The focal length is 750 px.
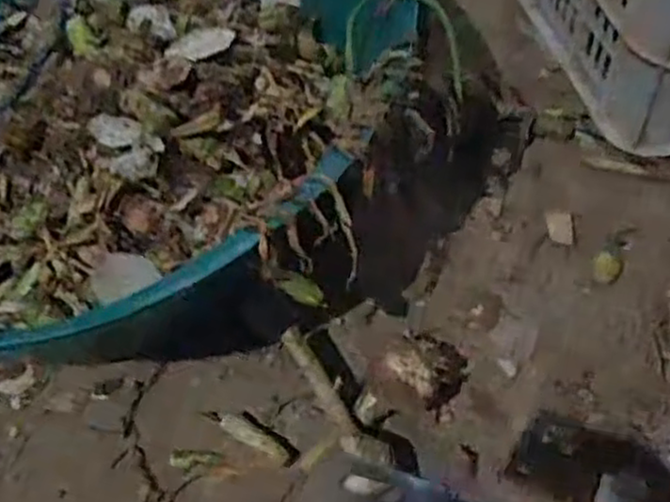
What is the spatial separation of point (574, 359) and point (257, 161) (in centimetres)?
27.5

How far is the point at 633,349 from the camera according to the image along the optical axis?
1.804 ft

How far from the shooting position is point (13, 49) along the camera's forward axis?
2.327 feet

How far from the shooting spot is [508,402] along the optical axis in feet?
1.778

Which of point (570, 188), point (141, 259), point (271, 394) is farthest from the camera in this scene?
point (570, 188)

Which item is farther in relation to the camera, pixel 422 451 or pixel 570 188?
pixel 570 188

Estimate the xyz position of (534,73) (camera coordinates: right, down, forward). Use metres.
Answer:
(0.194, -0.170, 0.733)

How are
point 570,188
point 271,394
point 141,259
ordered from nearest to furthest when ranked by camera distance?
1. point 141,259
2. point 271,394
3. point 570,188

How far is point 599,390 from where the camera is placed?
21.15 inches

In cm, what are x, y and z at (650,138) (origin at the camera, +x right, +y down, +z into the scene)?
(26.5, -9.3, 63.0)

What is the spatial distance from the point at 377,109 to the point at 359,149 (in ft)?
0.106

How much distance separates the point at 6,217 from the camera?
591 mm

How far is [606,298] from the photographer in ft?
1.890

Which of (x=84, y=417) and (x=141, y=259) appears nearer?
(x=141, y=259)

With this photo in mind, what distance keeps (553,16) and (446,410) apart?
1.362ft

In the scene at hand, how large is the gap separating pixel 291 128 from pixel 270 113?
0.67 inches

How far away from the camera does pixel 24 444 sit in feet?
1.814

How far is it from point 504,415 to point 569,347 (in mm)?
76

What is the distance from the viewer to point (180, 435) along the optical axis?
0.550 m

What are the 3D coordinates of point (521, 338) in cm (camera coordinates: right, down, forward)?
(14.4, 6.8, 56.9)

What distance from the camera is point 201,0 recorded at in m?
0.663

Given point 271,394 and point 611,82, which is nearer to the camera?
point 271,394

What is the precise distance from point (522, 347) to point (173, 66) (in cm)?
32.2
